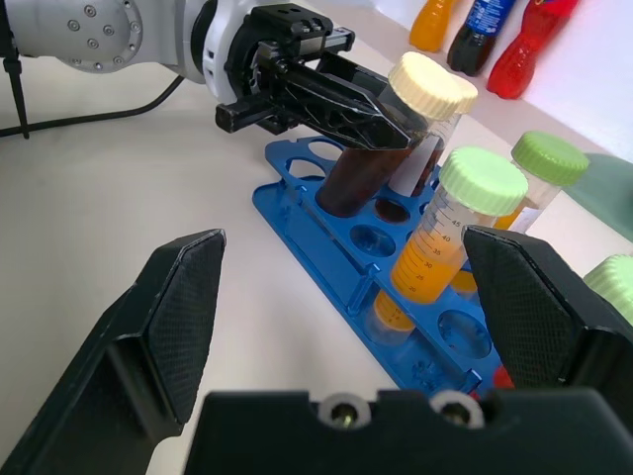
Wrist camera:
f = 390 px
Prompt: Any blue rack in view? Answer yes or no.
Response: yes

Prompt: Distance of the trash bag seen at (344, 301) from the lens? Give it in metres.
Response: no trash bag visible

